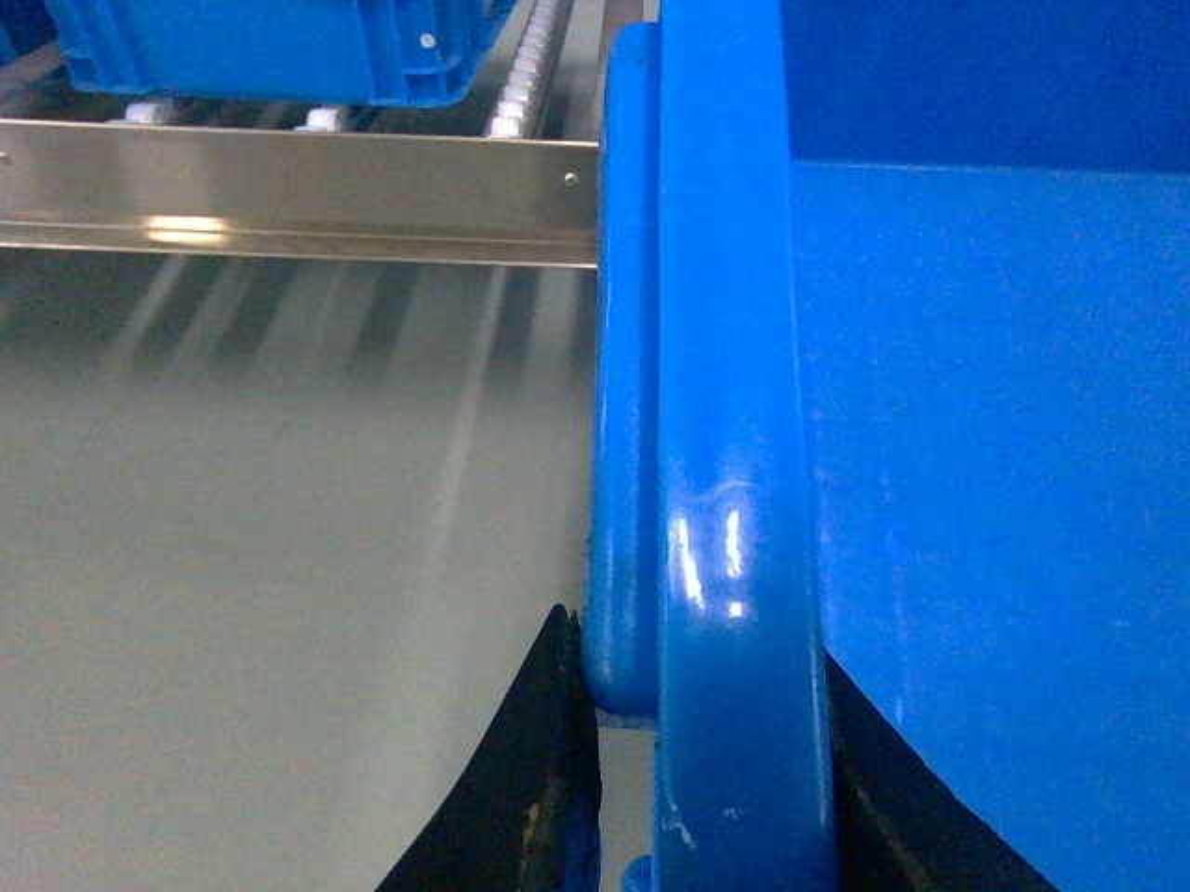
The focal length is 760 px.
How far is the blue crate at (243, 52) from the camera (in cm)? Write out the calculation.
True size ≈ 33.9 cm
Endpoints: (64, 52), (486, 52)
Size in pixels = 486 - 64 = 422 px
Distance from the camera = focal length · true size / size in pixels = 760 · 33.9 / 422 = 61.1 cm
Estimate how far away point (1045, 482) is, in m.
0.236
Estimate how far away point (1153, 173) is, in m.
0.272
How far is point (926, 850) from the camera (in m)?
0.060
